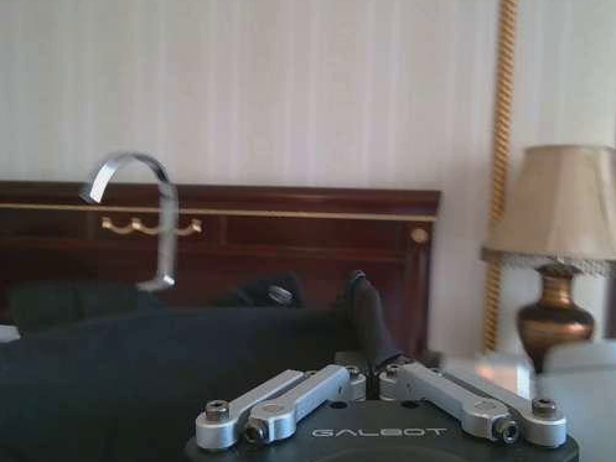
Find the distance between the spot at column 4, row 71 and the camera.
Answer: 6.1 ft
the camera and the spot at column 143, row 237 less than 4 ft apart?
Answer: no
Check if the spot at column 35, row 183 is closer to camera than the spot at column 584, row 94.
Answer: no
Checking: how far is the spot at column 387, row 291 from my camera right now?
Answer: 5.2 ft
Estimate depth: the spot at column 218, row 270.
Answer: 5.6 ft
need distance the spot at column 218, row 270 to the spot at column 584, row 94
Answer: 4.4 ft
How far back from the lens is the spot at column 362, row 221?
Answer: 5.2 ft
